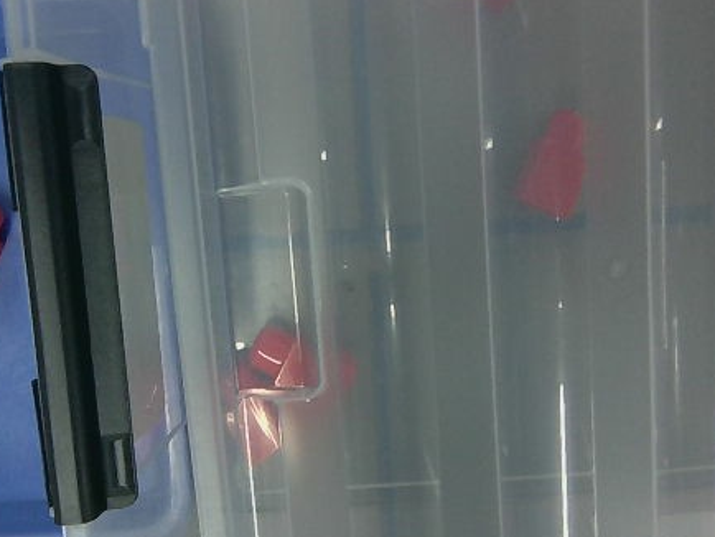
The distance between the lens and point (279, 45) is 17.4 inches.
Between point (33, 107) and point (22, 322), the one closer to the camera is point (33, 107).
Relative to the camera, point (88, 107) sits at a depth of 11.3 inches.
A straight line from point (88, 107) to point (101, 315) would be 3.1 inches long.
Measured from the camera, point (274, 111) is 17.6 inches away.
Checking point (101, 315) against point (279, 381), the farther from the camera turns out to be point (279, 381).
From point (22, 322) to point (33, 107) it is 8.7 inches.
